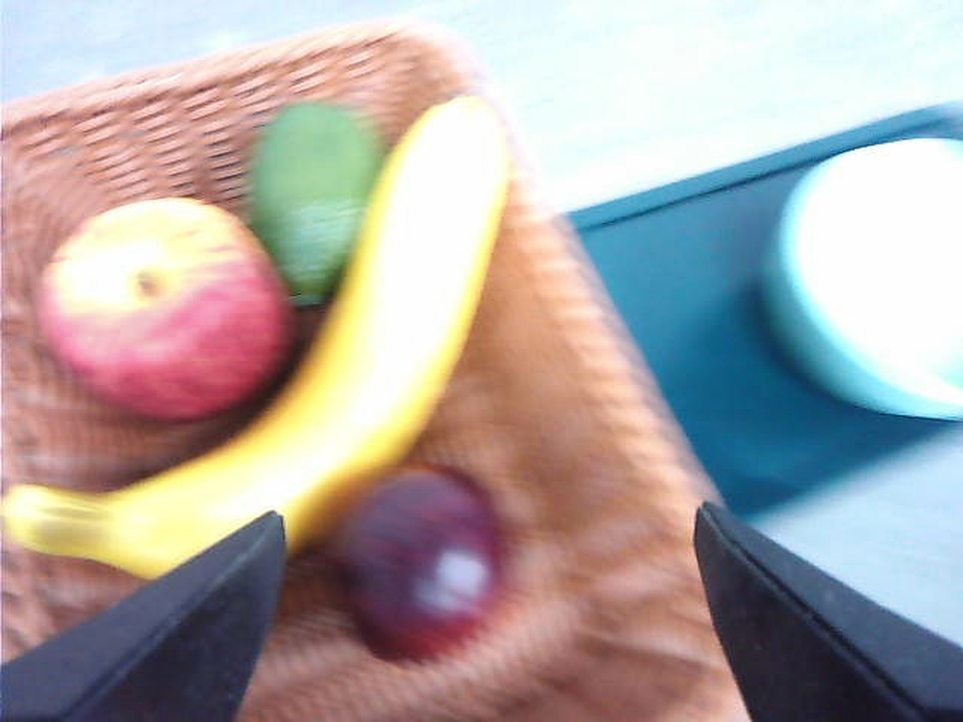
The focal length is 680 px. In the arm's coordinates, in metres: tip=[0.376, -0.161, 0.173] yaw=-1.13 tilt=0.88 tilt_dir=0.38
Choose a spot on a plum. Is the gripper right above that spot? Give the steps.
Plum: pixel (423, 561)
Going straight down, the gripper lands at: (475, 611)
Offset right in the image ~ -0.015 m
Offset up in the image ~ 0.012 m
Image right, in the arm's axes = (cos(yaw), sin(yaw)) = (cos(-1.13), sin(-1.13)) = (0.427, -0.904)
Image up, in the arm's axes = (-sin(yaw), cos(yaw)) = (0.904, 0.427)
Move = offset right * image right + offset up * image up = -0.015 * (0.427, -0.904) + 0.012 * (0.904, 0.427) = (0.004, 0.019) m
Goal = tip + move = (0.376, -0.161) + (0.004, 0.019) = (0.380, -0.142) m
Length of the move = sqrt(0.004**2 + 0.019**2) = 0.019 m
Lined up (within 0.02 m)? 0.019 < 0.02, so yes
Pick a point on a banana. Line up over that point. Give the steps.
Banana: pixel (363, 363)
Going straight down, the gripper lands at: (475, 611)
Offset right in the image ~ -0.039 m
Offset up in the image ~ 0.079 m
Image right, in the arm's axes = (cos(yaw), sin(yaw)) = (cos(-1.13), sin(-1.13)) = (0.427, -0.904)
Image up, in the arm's axes = (-sin(yaw), cos(yaw)) = (0.904, 0.427)
Move = offset right * image right + offset up * image up = -0.039 * (0.427, -0.904) + 0.079 * (0.904, 0.427) = (0.055, 0.069) m
Goal = tip + move = (0.376, -0.161) + (0.055, 0.069) = (0.431, -0.092) m
Length of the move = sqrt(0.055**2 + 0.069**2) = 0.088 m
Lined up before moving (within 0.02 m)? 0.088 >= 0.02, so no
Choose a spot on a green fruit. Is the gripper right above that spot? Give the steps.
Green fruit: pixel (313, 194)
Going straight down, the gripper lands at: (475, 611)
Offset right in the image ~ -0.061 m
Offset up in the image ~ 0.140 m
Image right, in the arm's axes = (cos(yaw), sin(yaw)) = (cos(-1.13), sin(-1.13)) = (0.427, -0.904)
Image up, in the arm's axes = (-sin(yaw), cos(yaw)) = (0.904, 0.427)
Move = offset right * image right + offset up * image up = -0.061 * (0.427, -0.904) + 0.140 * (0.904, 0.427) = (0.101, 0.115) m
Goal = tip + move = (0.376, -0.161) + (0.101, 0.115) = (0.477, -0.046) m
Length of the move = sqrt(0.101**2 + 0.115**2) = 0.153 m
Lined up (within 0.02 m)? 0.153 >= 0.02, so no
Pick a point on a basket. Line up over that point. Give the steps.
Basket: pixel (602, 498)
Going straight down, the gripper lands at: (475, 611)
Offset right in the image ~ 0.044 m
Offset up in the image ~ 0.040 m
Image right, in the arm's axes = (cos(yaw), sin(yaw)) = (cos(-1.13), sin(-1.13)) = (0.427, -0.904)
Image up, in the arm's axes = (-sin(yaw), cos(yaw)) = (0.904, 0.427)
Move = offset right * image right + offset up * image up = 0.044 * (0.427, -0.904) + 0.040 * (0.904, 0.427) = (0.055, -0.023) m
Goal = tip + move = (0.376, -0.161) + (0.055, -0.023) = (0.431, -0.184) m
Length of the move = sqrt(0.055**2 + (-0.023)**2) = 0.060 m
Lined up before moving (within 0.02 m)? 0.060 >= 0.02, so no
